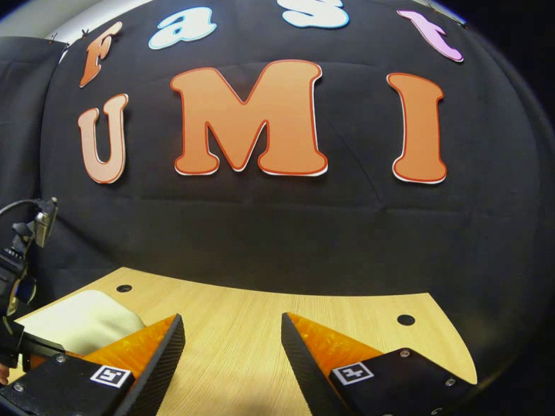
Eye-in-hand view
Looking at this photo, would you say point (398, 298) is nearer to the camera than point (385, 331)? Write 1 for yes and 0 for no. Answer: 0
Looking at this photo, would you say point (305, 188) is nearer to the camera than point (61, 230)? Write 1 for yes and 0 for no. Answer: 1
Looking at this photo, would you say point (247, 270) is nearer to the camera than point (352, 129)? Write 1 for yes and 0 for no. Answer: 0
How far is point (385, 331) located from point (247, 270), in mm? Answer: approx. 420 millimetres
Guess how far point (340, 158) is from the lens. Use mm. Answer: approx. 477 millimetres
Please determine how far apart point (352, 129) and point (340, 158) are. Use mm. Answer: approx. 81 millimetres
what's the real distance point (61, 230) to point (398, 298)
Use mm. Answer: approx. 1274 millimetres
